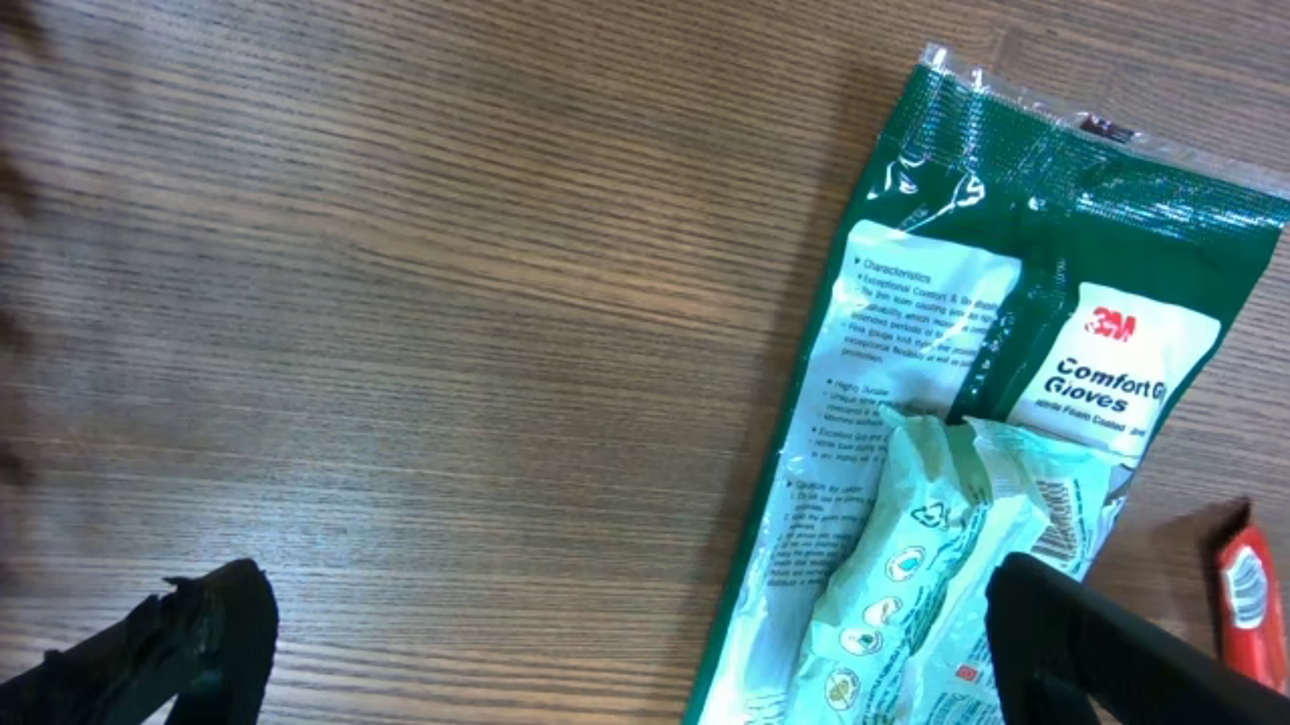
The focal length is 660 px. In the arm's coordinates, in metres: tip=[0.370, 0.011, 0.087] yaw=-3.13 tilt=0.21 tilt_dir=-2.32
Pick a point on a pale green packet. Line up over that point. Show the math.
Pale green packet: pixel (960, 512)
Where the gripper would land: (594, 378)
Offset right in the image ≈ 0.095 m
Offset up in the image ≈ -0.029 m
Image right, in the arm's axes = (cos(yaw), sin(yaw)) = (cos(-3.13), sin(-3.13)) = (-1.000, -0.012)
Image up, in the arm's axes = (-sin(yaw), cos(yaw)) = (0.012, -1.000)
Move = offset right × image right + offset up × image up = 0.095 × (-1.000, -0.012) + (-0.029) × (0.012, -1.000) = (-0.095, 0.028) m
Goal = tip + move = (0.370, 0.011) + (-0.095, 0.028) = (0.275, 0.039) m
Distance to move = √((-0.095)² + 0.028²) = 0.099 m
Lined up to begin with (within 0.02 m)? 0.099 ≥ 0.02, so no
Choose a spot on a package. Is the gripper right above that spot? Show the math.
Package: pixel (1055, 242)
Where the gripper would land: (594, 378)
Offset right in the image ≈ 0.129 m
Offset up in the image ≈ 0.040 m
Image right, in the arm's axes = (cos(yaw), sin(yaw)) = (cos(-3.13), sin(-3.13)) = (-1.000, -0.012)
Image up, in the arm's axes = (-sin(yaw), cos(yaw)) = (0.012, -1.000)
Move = offset right × image right + offset up × image up = 0.129 × (-1.000, -0.012) + 0.040 × (0.012, -1.000) = (-0.129, -0.042) m
Goal = tip + move = (0.370, 0.011) + (-0.129, -0.042) = (0.241, -0.031) m
Distance to move = √((-0.129)² + (-0.042)²) = 0.136 m
Lined up (within 0.02 m)? 0.136 ≥ 0.02, so no
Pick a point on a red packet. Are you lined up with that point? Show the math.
Red packet: pixel (1252, 623)
Where the gripper would land: (594, 378)
Offset right in the image ≈ 0.257 m
Offset up in the image ≈ -0.111 m
Image right, in the arm's axes = (cos(yaw), sin(yaw)) = (cos(-3.13), sin(-3.13)) = (-1.000, -0.012)
Image up, in the arm's axes = (-sin(yaw), cos(yaw)) = (0.012, -1.000)
Move = offset right × image right + offset up × image up = 0.257 × (-1.000, -0.012) + (-0.111) × (0.012, -1.000) = (-0.258, 0.108) m
Goal = tip + move = (0.370, 0.011) + (-0.258, 0.108) = (0.112, 0.119) m
Distance to move = √((-0.258)² + 0.108²) = 0.280 m
Lined up (within 0.02 m)? 0.280 ≥ 0.02, so no
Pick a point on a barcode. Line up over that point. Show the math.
Barcode: pixel (1246, 581)
Where the gripper would land: (594, 378)
Offset right in the image ≈ 0.250 m
Offset up in the image ≈ -0.092 m
Image right, in the arm's axes = (cos(yaw), sin(yaw)) = (cos(-3.13), sin(-3.13)) = (-1.000, -0.012)
Image up, in the arm's axes = (-sin(yaw), cos(yaw)) = (0.012, -1.000)
Move = offset right × image right + offset up × image up = 0.250 × (-1.000, -0.012) + (-0.092) × (0.012, -1.000) = (-0.251, 0.089) m
Goal = tip + move = (0.370, 0.011) + (-0.251, 0.089) = (0.119, 0.100) m
Distance to move = √((-0.251)² + 0.089²) = 0.266 m
Lined up to begin with (within 0.02 m)? 0.266 ≥ 0.02, so no
